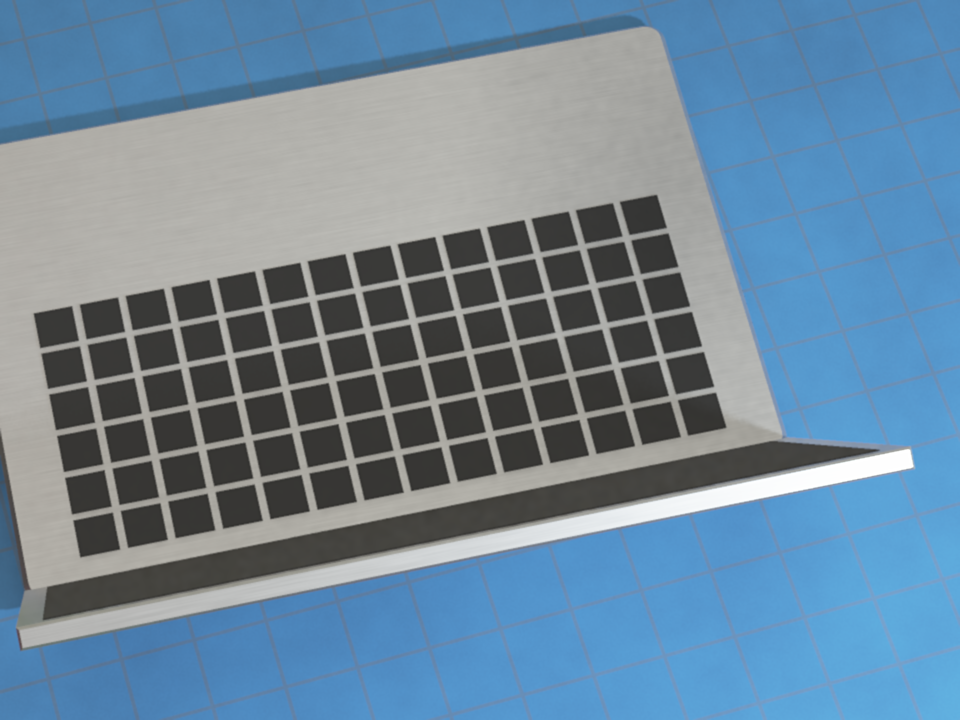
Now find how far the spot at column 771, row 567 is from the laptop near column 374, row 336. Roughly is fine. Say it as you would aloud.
nineteen centimetres

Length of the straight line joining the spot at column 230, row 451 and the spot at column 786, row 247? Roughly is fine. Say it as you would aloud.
twenty-five centimetres

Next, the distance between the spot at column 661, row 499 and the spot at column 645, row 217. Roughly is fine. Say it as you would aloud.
twenty-seven centimetres

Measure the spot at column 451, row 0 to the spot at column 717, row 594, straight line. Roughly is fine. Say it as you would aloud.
thirty centimetres

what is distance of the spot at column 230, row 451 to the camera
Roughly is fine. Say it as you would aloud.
one hundred twenty-seven centimetres

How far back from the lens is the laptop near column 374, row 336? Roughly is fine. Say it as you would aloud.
one hundred thirty centimetres

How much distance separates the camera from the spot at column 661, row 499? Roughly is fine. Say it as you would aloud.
one hundred eight centimetres

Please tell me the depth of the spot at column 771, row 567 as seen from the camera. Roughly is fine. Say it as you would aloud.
one hundred twenty-seven centimetres

